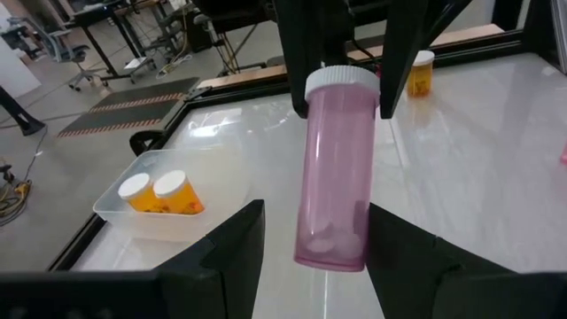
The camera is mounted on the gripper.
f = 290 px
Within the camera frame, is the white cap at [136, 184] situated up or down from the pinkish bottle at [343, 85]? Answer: Down.
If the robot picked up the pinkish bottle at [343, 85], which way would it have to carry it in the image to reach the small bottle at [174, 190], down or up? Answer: Down.
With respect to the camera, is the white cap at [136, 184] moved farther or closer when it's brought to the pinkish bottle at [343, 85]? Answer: Closer.
